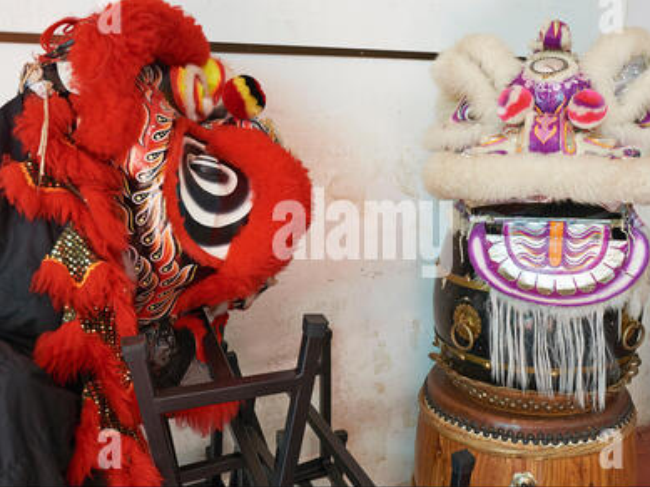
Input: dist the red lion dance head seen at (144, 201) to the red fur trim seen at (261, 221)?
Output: Around 0.23 meters
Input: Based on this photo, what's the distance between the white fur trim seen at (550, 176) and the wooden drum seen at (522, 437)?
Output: Around 0.72 meters
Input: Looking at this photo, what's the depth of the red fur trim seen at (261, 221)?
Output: Around 1.48 meters
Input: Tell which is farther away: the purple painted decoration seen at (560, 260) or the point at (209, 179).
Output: The purple painted decoration seen at (560, 260)
